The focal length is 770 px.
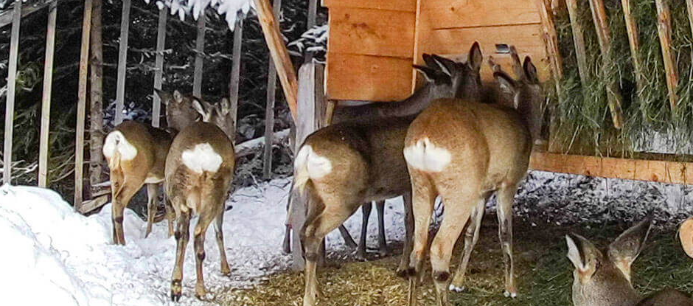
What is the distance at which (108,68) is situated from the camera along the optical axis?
7.97m

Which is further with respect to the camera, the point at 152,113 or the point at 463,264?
the point at 152,113

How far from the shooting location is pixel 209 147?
5.44 m

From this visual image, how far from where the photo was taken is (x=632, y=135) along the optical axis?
451 cm

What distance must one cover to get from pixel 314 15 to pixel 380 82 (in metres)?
2.60

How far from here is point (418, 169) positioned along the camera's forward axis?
4.38 m

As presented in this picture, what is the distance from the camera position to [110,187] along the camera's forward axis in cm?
759

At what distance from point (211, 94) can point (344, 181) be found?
3846 mm

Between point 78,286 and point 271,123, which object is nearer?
point 78,286

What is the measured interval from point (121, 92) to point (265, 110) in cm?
187

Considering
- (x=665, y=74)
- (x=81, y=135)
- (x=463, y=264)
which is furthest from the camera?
(x=81, y=135)

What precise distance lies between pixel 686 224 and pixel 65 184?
5.95 m

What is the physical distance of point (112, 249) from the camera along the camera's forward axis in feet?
20.2

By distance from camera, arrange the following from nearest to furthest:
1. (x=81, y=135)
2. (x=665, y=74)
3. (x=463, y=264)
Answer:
(x=665, y=74) → (x=463, y=264) → (x=81, y=135)

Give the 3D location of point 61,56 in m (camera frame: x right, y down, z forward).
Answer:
(-2.74, -0.94, 7.76)

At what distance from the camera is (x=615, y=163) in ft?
15.4

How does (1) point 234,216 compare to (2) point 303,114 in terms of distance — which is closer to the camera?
(2) point 303,114

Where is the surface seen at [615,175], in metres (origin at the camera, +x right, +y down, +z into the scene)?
(1.68, 0.14, 4.71)

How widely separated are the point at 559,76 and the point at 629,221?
216 cm

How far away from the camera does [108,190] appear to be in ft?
24.8

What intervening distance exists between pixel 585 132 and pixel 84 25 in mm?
4587

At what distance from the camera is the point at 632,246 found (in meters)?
3.31

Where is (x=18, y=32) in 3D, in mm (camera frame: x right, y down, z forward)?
(-2762, -1023, 6809)
